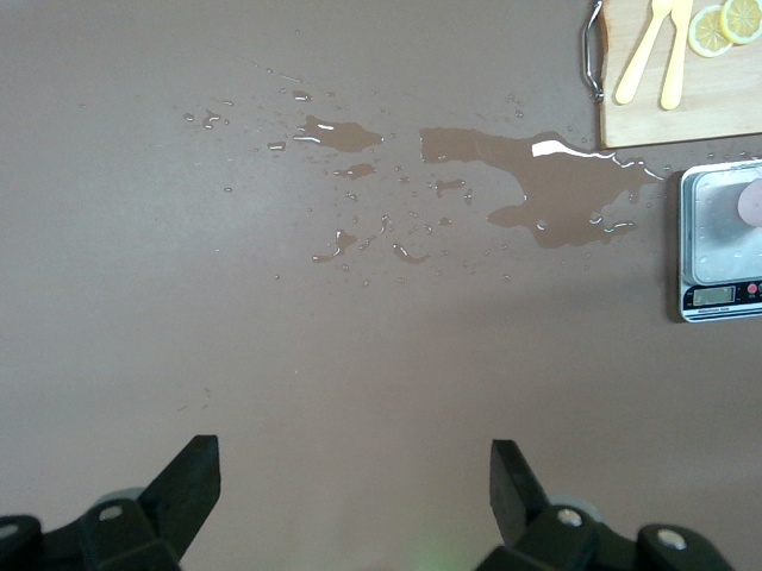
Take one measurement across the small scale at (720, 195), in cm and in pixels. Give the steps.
Actual size ≈ 20.2 cm
Edges: (720, 164), (720, 319)
Size in pixels = 319 - 164 = 155 px
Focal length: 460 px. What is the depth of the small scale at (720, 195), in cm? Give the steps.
Distance from the camera = focal length * actual size / size in pixels = 460 * 20.2 / 155 = 59.9 cm
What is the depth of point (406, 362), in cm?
63.8
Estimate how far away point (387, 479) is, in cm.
66.9
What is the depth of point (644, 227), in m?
0.609
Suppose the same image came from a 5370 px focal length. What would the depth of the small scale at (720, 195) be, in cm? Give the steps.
Distance from the camera = focal length * actual size / size in pixels = 5370 * 20.2 / 155 = 699.8 cm
